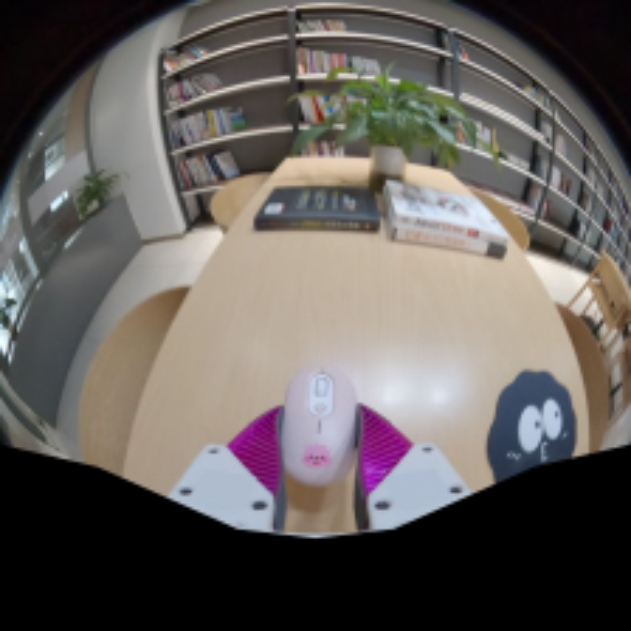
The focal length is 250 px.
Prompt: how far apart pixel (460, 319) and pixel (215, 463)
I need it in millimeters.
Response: 342 millimeters

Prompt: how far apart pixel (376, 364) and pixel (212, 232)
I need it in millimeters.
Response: 2230 millimeters

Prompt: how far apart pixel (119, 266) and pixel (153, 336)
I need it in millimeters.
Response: 2138 millimeters

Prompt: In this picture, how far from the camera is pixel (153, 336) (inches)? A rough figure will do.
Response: 16 inches

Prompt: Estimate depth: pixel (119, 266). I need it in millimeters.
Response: 1762 millimeters

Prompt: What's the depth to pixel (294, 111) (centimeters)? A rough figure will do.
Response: 119 centimeters

